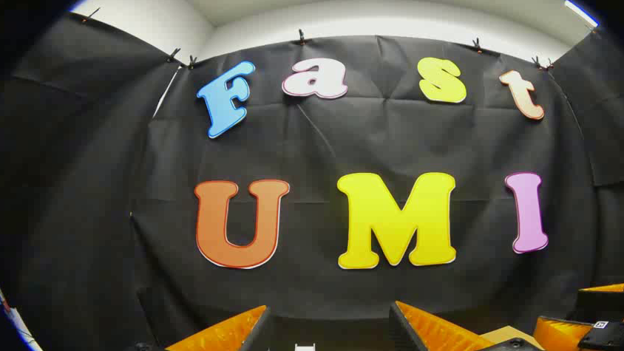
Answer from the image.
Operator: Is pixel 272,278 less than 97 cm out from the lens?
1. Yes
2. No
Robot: 1
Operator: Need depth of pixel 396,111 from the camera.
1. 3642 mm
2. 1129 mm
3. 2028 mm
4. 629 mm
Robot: 4
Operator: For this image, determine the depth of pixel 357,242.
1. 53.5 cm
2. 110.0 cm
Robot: 1
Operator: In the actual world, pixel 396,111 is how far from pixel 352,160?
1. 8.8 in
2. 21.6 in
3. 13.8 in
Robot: 1
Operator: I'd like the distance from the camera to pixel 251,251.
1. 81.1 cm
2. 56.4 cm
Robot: 2
